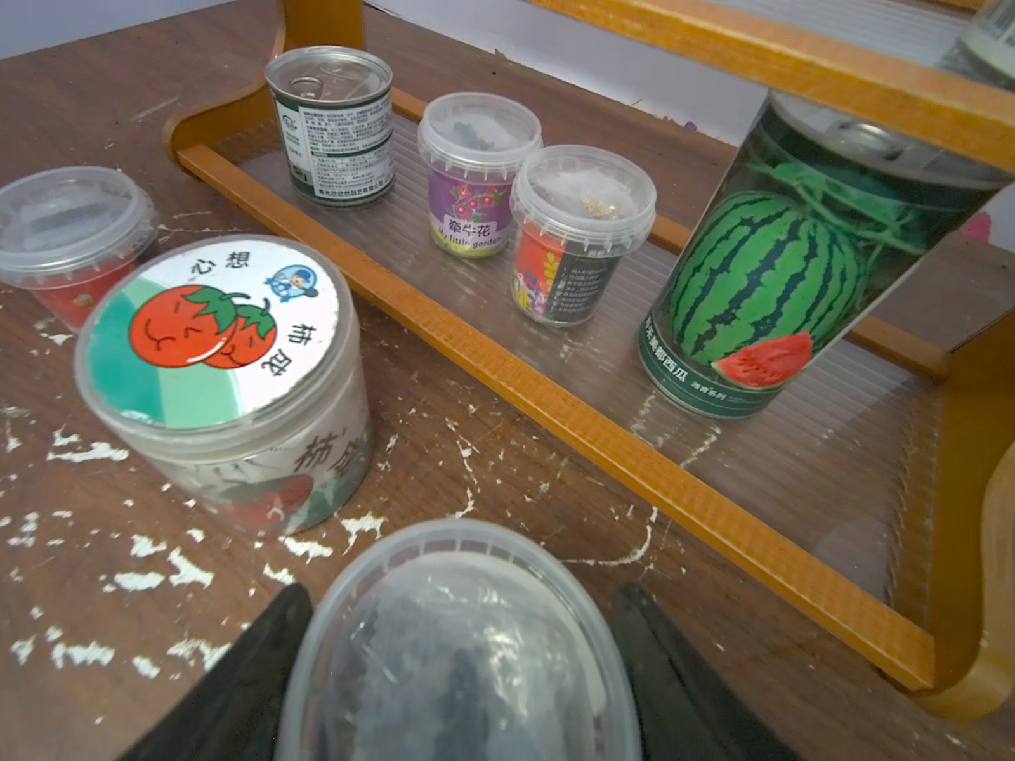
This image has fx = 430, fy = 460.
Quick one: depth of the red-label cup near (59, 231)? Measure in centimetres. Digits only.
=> 19.3
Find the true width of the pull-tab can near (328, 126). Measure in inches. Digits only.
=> 2.6
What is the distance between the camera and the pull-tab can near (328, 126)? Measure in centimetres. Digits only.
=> 24.8
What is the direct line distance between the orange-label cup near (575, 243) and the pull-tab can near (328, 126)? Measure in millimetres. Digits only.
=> 160
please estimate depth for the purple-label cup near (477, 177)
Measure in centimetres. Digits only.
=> 22.4
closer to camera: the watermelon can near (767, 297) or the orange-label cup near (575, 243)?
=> watermelon can
